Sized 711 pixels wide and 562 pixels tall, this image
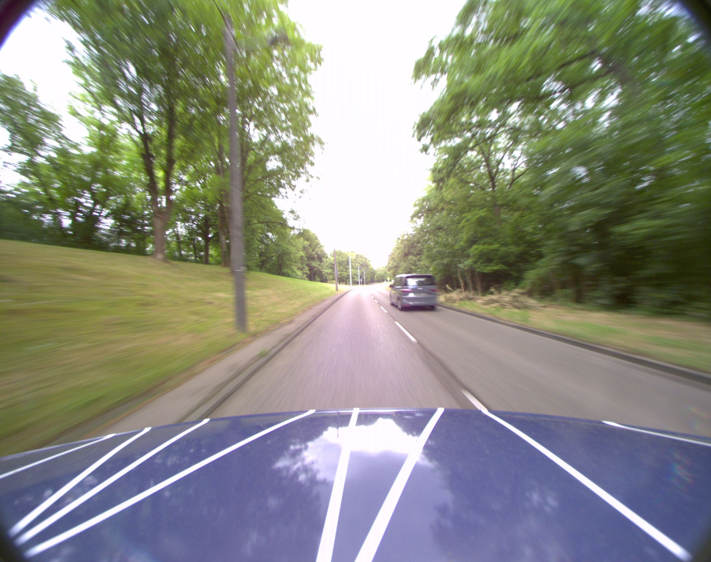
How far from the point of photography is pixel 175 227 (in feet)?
94.6

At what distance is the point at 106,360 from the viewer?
173 inches

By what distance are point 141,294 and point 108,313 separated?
217 cm

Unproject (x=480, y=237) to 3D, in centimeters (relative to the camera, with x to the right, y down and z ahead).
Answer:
(866, -325, 1747)

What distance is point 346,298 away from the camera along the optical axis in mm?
25786

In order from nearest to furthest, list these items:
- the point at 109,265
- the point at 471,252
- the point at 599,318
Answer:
the point at 599,318, the point at 109,265, the point at 471,252

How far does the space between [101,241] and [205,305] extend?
72.1 ft

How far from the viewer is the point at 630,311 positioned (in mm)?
8662

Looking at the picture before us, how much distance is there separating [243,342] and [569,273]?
12.2m

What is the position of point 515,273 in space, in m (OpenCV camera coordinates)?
(9.42, -0.59, 14.83)

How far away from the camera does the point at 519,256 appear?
17164 mm

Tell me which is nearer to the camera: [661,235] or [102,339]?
[102,339]

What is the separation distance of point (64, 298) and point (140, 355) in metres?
3.57

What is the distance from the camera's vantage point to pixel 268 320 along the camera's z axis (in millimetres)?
10124

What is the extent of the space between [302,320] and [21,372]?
25.8ft

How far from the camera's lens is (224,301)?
37.5 feet

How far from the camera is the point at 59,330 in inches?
193

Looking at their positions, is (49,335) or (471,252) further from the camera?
(471,252)

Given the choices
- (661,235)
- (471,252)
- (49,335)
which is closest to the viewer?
(49,335)

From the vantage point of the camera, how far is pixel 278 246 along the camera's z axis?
163ft

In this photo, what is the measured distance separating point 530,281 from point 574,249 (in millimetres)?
3359

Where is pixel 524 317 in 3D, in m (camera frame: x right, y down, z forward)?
(5.68, 1.16, 8.48)
